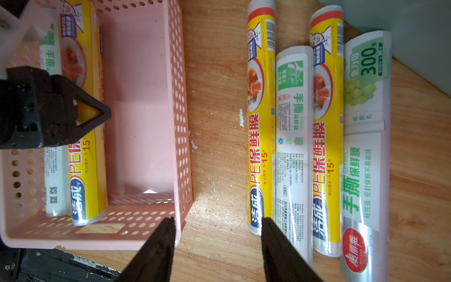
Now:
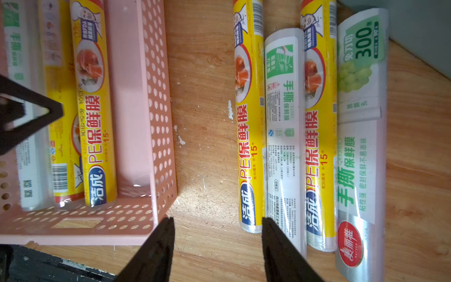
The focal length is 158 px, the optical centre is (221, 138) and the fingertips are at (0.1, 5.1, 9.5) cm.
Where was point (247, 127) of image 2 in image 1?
[258, 135]
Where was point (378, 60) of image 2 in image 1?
[382, 78]
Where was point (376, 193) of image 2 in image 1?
[380, 201]
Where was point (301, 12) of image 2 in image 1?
[311, 31]
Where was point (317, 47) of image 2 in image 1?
[325, 64]
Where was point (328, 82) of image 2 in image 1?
[335, 95]
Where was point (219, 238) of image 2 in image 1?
[227, 241]
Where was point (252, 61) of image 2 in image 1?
[265, 74]
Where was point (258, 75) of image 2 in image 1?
[269, 87]
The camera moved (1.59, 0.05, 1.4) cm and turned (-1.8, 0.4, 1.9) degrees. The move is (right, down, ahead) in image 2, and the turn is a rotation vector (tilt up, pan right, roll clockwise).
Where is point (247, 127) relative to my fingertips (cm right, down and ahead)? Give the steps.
In image 1: (258, 135)
Lens distortion: small
Without the rotation = (258, 135) rotated by (1.8, -0.4, -1.9) degrees = (257, 129)
Parallax in x = 257 - 247 = 10 px
Pixels from centre = 257 - 221 = 36 px
Depth = (focal length * move right - pixels from centre * move ahead) / parallax = (158 * 1.59 - 36 * 1.4) / 10 = (251.22 - 50.4) / 10 = 200.82 / 10 = 20.1 cm
Right of the camera = (x - centre x) * depth / focal length = (247 - 221) * 20.1 / 158 = 3.3 cm
Down from the camera = (y - centre y) * depth / focal length = (127 - 138) * 20.1 / 158 = -1.4 cm
Offset = (right, down, depth) - fingertips = (3.3, -1.4, 20.1) - (0.1, 5.1, 9.5) = (3.2, -6.5, 10.6) cm
Between the fingers? no
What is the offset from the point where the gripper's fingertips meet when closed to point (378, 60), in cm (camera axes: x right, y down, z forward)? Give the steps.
In image 1: (382, 78)
Lens distortion: small
Without the rotation = (382, 78) rotated by (1.8, -0.4, -1.9) degrees = (380, 67)
Parallax in y = 67 - 60 = 7 px, too small to triangulate
Estimated depth ≈ 17.6 cm
Right of the camera ≈ 17.6 cm
Down from the camera ≈ -8.1 cm
Offset = (right, down, depth) - fingertips = (17.6, -8.1, 17.6) - (0.1, 5.1, 9.5) = (17.5, -13.2, 8.1) cm
Between the fingers? no
